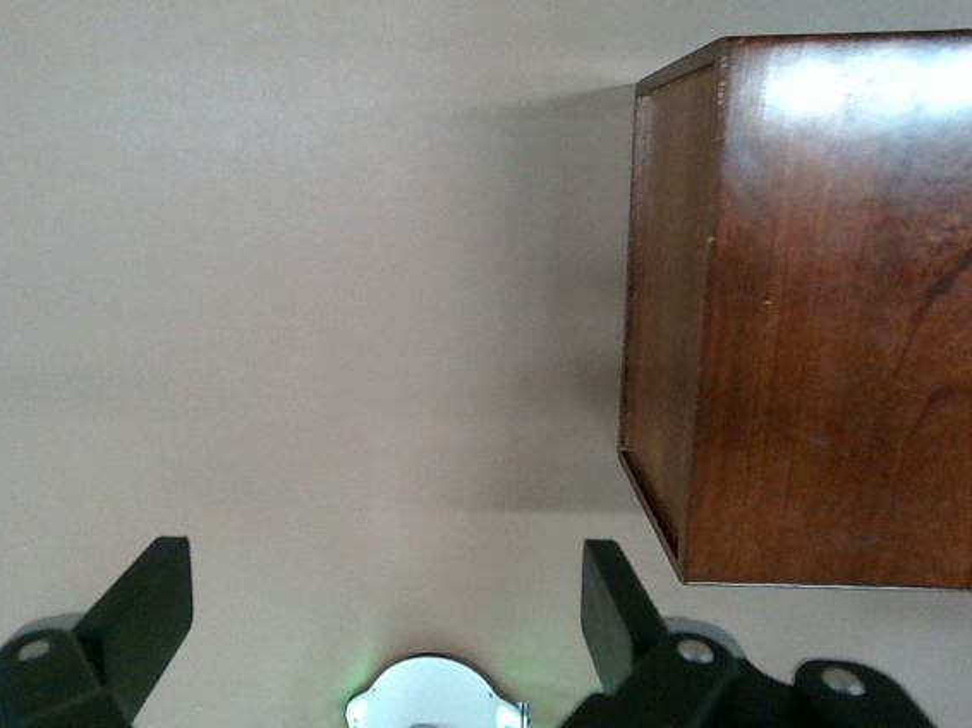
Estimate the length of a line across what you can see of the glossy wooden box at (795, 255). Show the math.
Physical size ≈ 33.8 cm
Endpoints: (795, 36), (795, 582)
Apparent size = 582 - 36 = 546 px
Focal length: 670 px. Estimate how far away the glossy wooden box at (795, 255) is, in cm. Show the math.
Distance from the camera = focal length · physical size / apparent size = 670 · 33.8 / 546 = 41.5 cm
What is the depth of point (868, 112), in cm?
36.9
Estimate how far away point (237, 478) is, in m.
0.677
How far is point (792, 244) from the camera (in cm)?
38.7
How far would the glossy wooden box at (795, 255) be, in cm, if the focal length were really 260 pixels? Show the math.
Distance from the camera = focal length · physical size / apparent size = 260 · 33.8 / 546 = 16.1 cm
